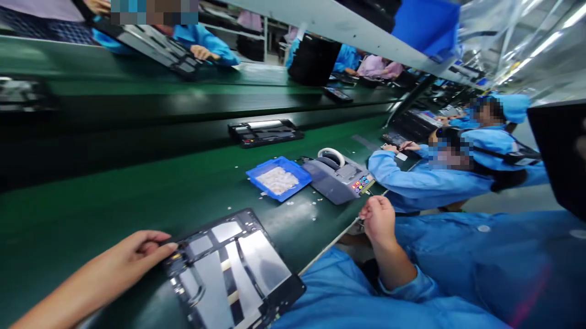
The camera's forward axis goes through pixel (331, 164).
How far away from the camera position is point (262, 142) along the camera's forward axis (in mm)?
518

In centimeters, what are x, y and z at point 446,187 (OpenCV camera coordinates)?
(40.7, 10.7, 51.3)

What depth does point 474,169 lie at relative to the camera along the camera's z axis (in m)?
0.542

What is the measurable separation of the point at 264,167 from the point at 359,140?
20.55 inches

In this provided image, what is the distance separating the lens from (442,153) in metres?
0.579

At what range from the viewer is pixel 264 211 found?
0.382 metres

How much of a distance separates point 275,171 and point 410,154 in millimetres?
764

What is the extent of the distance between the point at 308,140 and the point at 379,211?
0.479 metres

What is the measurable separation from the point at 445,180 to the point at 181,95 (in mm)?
1234

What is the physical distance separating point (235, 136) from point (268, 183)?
0.927 ft

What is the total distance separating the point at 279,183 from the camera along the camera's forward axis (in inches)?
17.26

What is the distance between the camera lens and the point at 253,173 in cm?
40.0

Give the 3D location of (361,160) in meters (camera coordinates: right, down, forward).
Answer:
(0.141, -0.023, 0.675)

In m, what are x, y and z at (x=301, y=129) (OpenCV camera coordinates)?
(-0.132, -0.206, 0.645)

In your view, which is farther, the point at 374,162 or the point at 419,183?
the point at 374,162

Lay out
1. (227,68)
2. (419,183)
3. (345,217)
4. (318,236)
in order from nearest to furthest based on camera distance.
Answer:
(318,236) → (345,217) → (419,183) → (227,68)

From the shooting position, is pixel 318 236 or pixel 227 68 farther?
pixel 227 68

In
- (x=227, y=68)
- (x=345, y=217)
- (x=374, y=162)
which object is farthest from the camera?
(x=227, y=68)

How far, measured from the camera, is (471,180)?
535mm

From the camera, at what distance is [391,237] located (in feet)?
1.014

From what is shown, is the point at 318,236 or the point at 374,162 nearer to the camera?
the point at 318,236

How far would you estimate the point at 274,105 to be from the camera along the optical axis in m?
1.042

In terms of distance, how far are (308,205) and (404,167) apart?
2.009 feet
